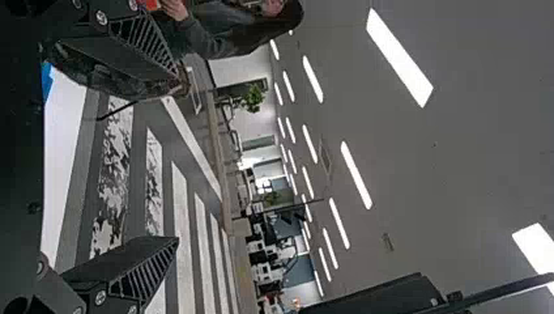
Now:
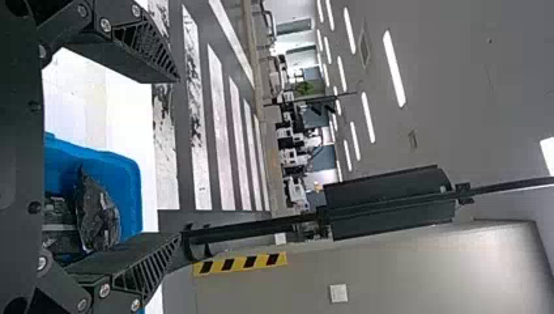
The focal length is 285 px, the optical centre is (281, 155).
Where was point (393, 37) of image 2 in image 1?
[350, 146]
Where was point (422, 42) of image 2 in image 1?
[376, 149]
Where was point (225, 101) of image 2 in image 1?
[189, 217]
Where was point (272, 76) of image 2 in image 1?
[240, 189]
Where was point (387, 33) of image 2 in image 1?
[343, 142]
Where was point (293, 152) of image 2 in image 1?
[266, 267]
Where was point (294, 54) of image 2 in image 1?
[261, 166]
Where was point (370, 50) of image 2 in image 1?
[331, 158]
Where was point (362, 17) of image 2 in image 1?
[319, 131]
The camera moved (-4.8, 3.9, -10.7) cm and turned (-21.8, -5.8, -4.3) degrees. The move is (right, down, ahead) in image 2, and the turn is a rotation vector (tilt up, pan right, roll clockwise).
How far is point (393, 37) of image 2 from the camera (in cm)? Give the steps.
In image 1: (350, 146)
Lens distortion: small
With the camera's turn undone = (350, 146) rotated by (21.8, 5.8, 4.3) degrees = (394, 36)
Shift in x = 394 - 393 = 1 px, too small to triangulate
Estimated depth ≈ 449.6 cm
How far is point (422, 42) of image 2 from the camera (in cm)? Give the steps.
In image 1: (376, 149)
Lens distortion: small
With the camera's turn undone = (376, 149) rotated by (21.8, 5.8, 4.3) degrees = (424, 41)
Shift in x = 424 - 422 = 2 px, too small to triangulate
Estimated depth ≈ 354.1 cm
